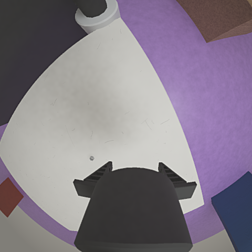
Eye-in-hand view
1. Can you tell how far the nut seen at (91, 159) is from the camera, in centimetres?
Roughly 25.2 cm
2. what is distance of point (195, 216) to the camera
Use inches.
Roughly 48.8 in
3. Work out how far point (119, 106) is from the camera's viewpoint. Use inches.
Roughly 8.5 in
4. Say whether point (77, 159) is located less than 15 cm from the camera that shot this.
No
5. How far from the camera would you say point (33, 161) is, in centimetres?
Roughly 28.5 cm
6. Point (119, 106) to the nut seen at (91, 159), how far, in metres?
Roughly 0.136 m
